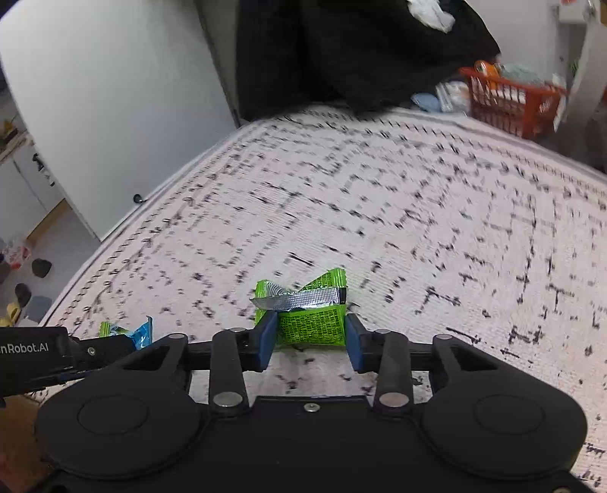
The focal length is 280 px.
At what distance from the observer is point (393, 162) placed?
262 millimetres

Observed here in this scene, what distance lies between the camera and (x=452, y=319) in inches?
6.16

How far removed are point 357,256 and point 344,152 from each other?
14.0 cm

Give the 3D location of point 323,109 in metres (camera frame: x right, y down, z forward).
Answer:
(0.017, -0.204, 0.376)

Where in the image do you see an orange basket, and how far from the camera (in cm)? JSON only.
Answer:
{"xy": [508, 99], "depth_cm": 25.6}

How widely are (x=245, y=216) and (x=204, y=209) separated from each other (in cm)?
6.2

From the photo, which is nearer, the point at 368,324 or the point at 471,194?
the point at 368,324

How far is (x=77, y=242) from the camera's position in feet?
3.945

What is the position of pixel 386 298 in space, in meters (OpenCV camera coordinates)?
(0.048, 0.031, 0.177)

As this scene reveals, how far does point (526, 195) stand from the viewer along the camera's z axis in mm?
202

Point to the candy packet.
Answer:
(129, 334)

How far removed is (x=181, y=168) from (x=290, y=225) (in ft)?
4.008

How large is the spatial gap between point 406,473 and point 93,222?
134.9 cm

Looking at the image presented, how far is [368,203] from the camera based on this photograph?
237 millimetres

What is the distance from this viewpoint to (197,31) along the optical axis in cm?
95.1

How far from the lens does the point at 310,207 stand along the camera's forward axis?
250mm

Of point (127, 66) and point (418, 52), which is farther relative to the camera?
point (127, 66)

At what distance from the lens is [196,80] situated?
3.563 feet

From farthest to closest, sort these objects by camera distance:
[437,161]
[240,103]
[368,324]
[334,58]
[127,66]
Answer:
[127,66] > [240,103] > [334,58] > [437,161] > [368,324]
